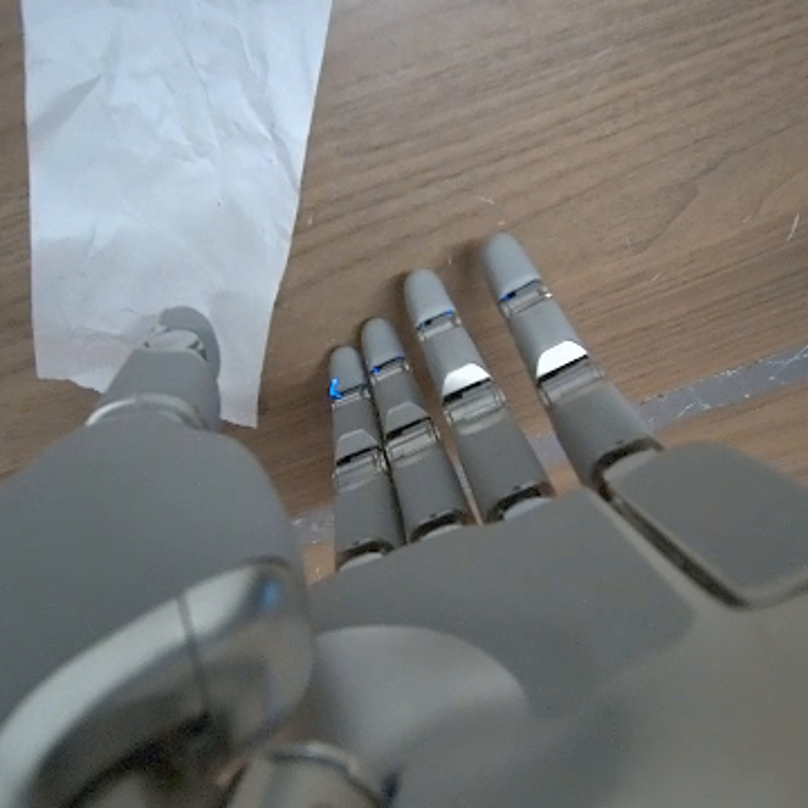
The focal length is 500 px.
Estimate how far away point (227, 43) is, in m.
0.141
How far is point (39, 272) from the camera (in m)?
0.162
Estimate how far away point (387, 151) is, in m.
0.161
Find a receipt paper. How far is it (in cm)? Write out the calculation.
Position in the image: (164, 182)
Opposite edges: (30, 213), (297, 213)
Apparent size = 297 - 30 = 267 px
True size ~ 8.1 cm
Distance = focal length * true size / apparent size = 500 * 8.1 / 267 = 15.2 cm
